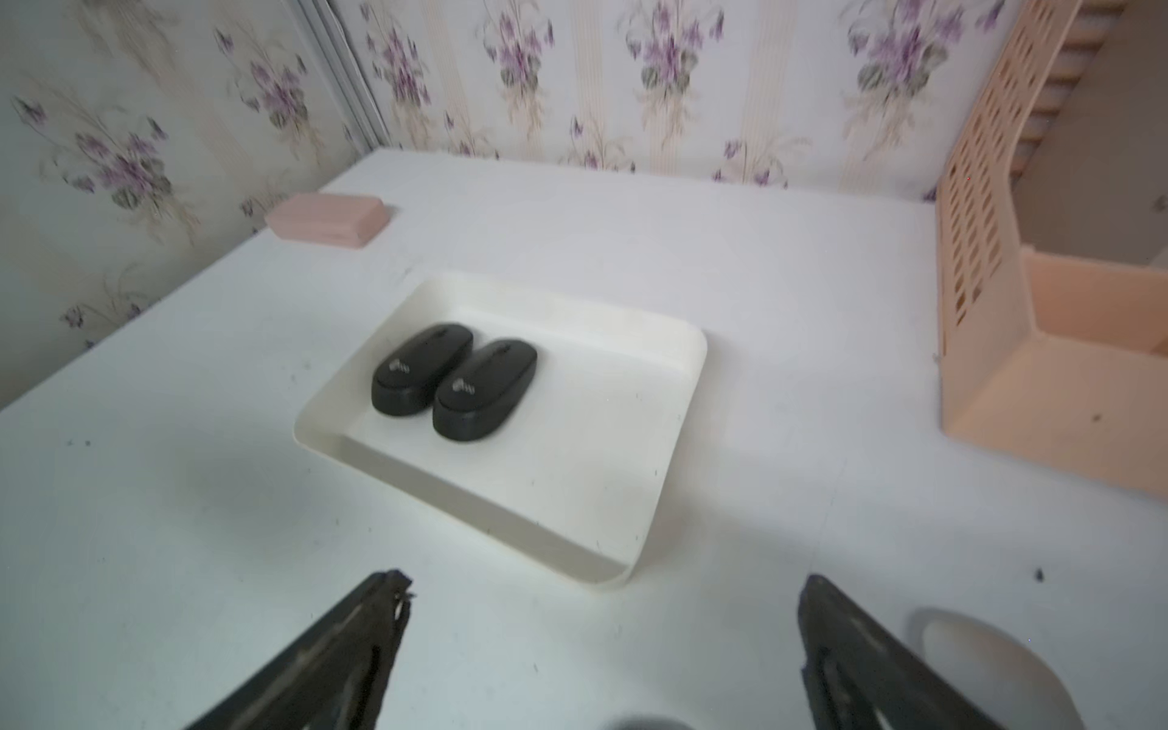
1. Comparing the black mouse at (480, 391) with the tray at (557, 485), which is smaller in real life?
the black mouse
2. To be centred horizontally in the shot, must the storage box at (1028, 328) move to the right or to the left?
left
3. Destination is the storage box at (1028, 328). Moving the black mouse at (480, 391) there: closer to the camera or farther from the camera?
closer
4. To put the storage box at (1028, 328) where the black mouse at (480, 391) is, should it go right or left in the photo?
left
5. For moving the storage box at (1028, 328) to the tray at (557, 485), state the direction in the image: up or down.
down
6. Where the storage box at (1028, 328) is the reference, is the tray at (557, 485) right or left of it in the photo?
left
